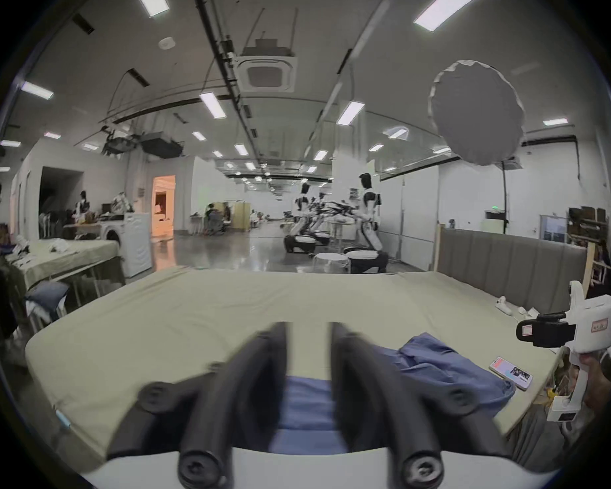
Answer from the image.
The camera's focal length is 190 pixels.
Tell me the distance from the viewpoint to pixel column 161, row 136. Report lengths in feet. ~14.0 feet
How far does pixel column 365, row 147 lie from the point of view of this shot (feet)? ~19.7 feet
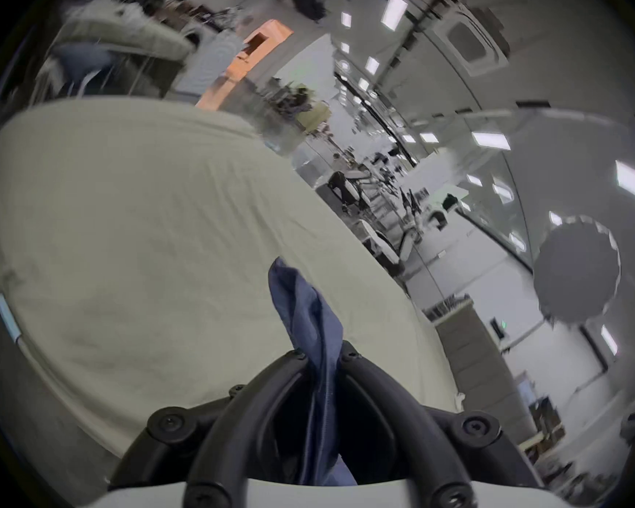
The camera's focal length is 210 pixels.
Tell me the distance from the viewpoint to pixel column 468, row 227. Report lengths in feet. ~10.6 feet
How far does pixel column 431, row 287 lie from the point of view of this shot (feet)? ~10.2 feet
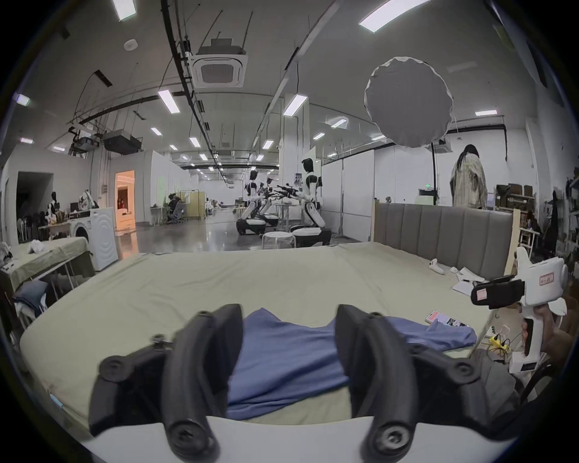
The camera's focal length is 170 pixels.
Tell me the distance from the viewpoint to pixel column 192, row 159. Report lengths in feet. ~25.3 feet
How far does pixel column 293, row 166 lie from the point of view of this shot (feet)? ~20.5 feet
